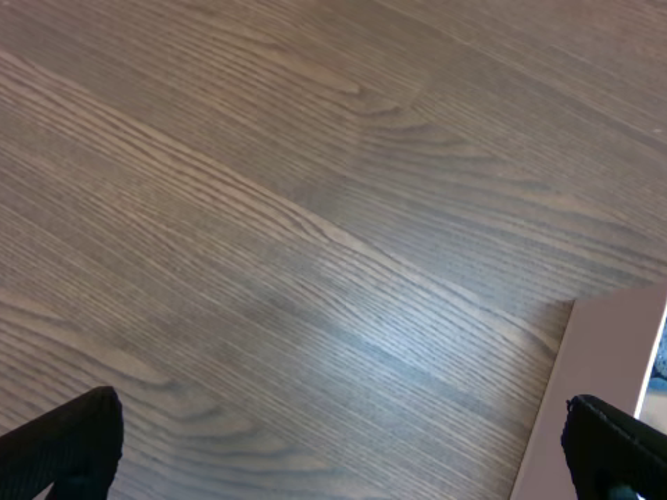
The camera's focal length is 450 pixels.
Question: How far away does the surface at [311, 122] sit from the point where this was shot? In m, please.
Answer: 0.385 m

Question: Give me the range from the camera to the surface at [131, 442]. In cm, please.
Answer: 32.1 cm

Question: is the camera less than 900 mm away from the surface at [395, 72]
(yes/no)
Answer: Yes

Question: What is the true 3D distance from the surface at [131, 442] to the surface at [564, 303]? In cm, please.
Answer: 34.6 cm

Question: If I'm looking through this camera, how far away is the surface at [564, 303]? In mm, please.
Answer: 361 mm

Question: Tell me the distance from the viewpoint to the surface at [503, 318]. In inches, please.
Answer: 14.0 in

